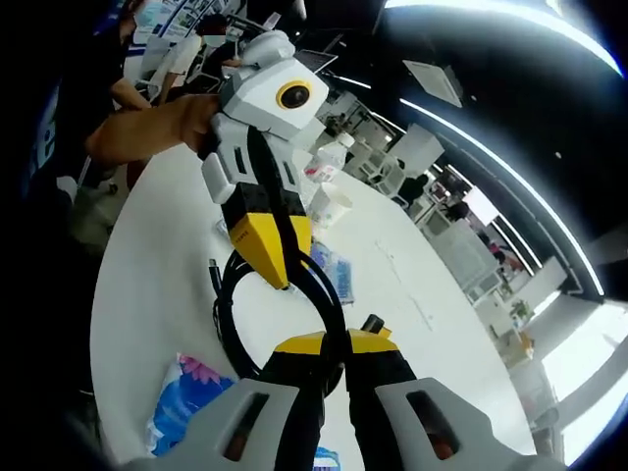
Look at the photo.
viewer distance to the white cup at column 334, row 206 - 0.34 m
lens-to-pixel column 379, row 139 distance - 4.99 m
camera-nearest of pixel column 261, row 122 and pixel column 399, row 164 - Pixel column 261, row 122
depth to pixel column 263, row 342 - 0.18 m
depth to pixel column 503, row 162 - 2.87 m
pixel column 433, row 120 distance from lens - 4.03 m
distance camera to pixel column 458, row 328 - 0.53 m
